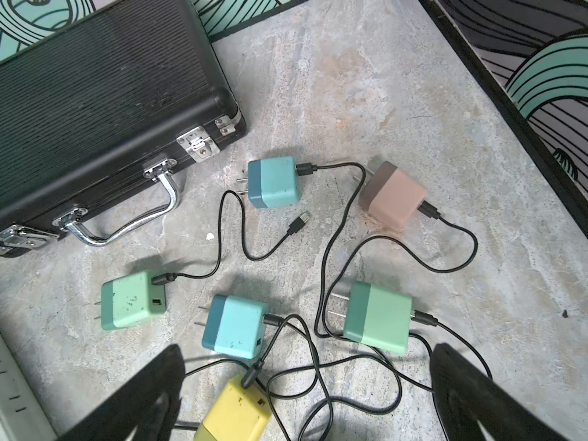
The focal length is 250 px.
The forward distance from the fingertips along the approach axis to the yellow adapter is 0.040 m.
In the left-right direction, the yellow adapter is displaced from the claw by 0.048 m to the left.
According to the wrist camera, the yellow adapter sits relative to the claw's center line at 0.117 m down.
